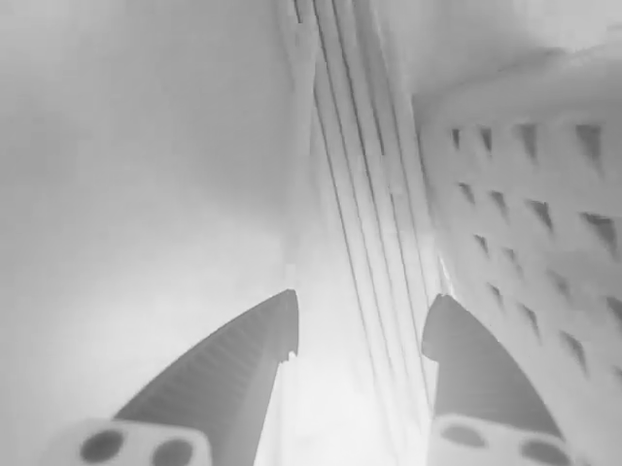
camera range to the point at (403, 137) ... 156 millimeters.
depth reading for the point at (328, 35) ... 146 millimeters.
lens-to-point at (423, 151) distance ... 157 millimeters.
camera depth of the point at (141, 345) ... 156 millimeters.
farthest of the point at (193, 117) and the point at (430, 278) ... The point at (430, 278).
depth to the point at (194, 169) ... 149 millimeters.
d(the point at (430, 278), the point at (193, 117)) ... 104 millimeters.
